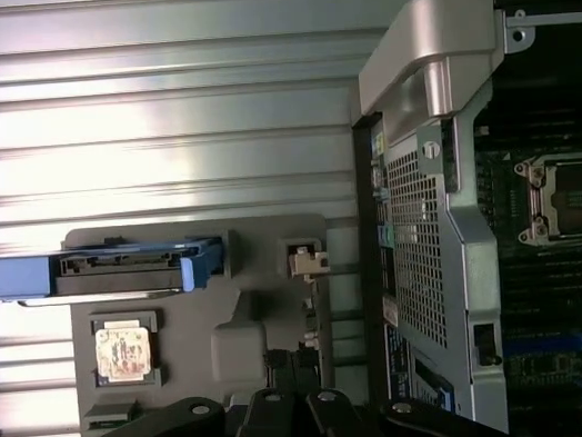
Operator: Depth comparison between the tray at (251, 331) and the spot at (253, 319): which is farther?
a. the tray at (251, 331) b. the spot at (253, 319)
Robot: b.
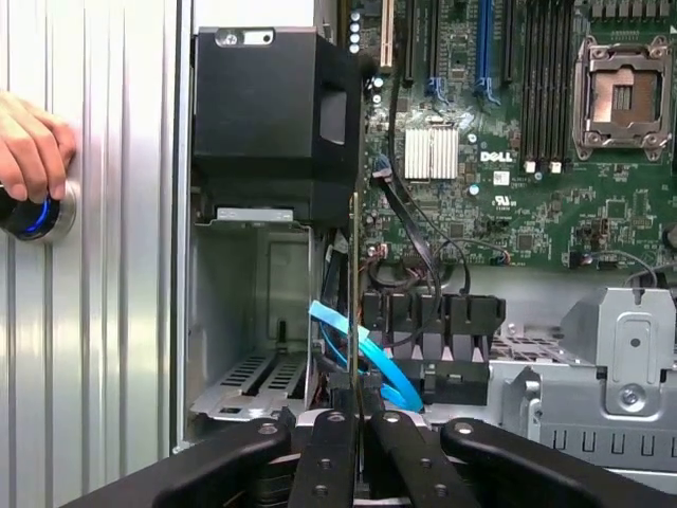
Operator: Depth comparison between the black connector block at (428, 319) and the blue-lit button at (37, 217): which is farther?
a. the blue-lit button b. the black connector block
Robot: a.
